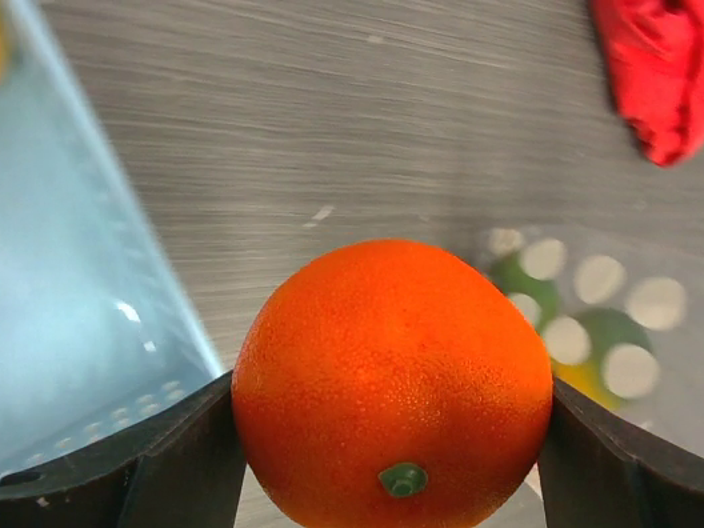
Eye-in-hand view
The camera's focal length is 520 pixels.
The orange fruit at 394,380 is the target. Which way does the light blue basket at 90,340 have to move in the image to reach it, right or left?
Options: right | left
right

Would you say the orange fruit at 394,380 is farther from the viewer than the light blue basket at 90,340, or closer to the viewer?
Options: closer | farther
closer

Is the 3 cm opening of the gripper wide enough for the orange fruit at 394,380?
Options: No | Yes
No

